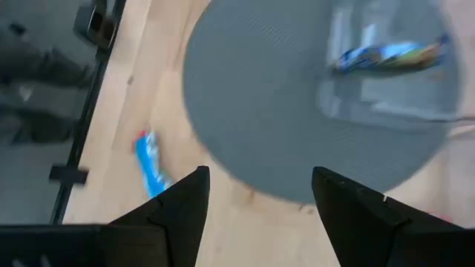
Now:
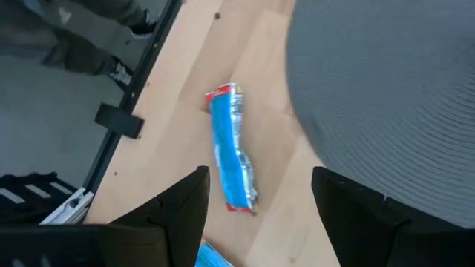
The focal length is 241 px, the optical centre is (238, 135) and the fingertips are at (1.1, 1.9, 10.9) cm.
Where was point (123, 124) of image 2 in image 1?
[71, 179]
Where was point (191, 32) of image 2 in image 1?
[113, 97]
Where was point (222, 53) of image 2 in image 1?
[138, 108]
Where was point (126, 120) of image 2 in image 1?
[74, 175]
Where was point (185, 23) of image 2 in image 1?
[107, 91]
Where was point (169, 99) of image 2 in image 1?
[105, 150]
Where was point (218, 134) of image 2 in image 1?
[142, 168]
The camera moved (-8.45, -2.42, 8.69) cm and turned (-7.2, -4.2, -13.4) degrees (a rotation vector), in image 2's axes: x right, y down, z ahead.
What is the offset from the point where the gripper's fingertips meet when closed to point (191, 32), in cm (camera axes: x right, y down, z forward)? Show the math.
Same point in image 1: (113, 97)
Lens distortion: small
Corrected for the turn = (113, 97) rotated by (7.2, 4.2, 13.4) degrees = (146, 41)
Shift in x = 146 − 191 = -45 px
Pixels from centre = 146 − 238 = -92 px
Depth = (focal length × move right − pixels from centre × move ahead) ÷ shift = (241 × (-8.45) − (-92) × 8.69) ÷ (-45) = (-2036.45 − (-799.48)) ÷ (-45) = -1236.97 ÷ (-45) = 27.5 cm
Right of the camera ≈ -5.5 cm
Down from the camera ≈ -11.9 cm
From the fingertips = (right, down, depth) − fingertips = (-5.5, -11.9, 27.5) − (1.1, 1.9, 10.9) = (-6.6, -13.8, 16.6) cm
Would closing now pinch that exact spot? no
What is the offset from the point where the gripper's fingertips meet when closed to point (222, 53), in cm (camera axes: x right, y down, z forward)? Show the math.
Same point in image 1: (138, 108)
Lens distortion: small
Corrected for the turn = (138, 108) rotated by (7.2, 4.2, 13.4) degrees = (168, 57)
Shift in x = 168 − 222 = -54 px
Pixels from centre = 168 − 238 = -70 px
Depth = (focal length × move right − pixels from centre × move ahead) ÷ shift = (241 × (-8.45) − (-70) × 8.69) ÷ (-54) = (-2036.45 − (-608.3)) ÷ (-54) = -1428.15 ÷ (-54) = 26.4 cm
Right of the camera = (x − centre x) × depth ÷ focal length = (222 − 238) × 26.4 ÷ 241 = -1.8 cm
Down from the camera = (y − centre y) × depth ÷ focal length = (53 − 135) × 26.4 ÷ 241 = -9.0 cm
From the fingertips = (right, down, depth) − fingertips = (-1.8, -9.0, 26.4) − (1.1, 1.9, 10.9) = (-2.9, -10.9, 15.5) cm
Would closing now pinch that exact spot? no
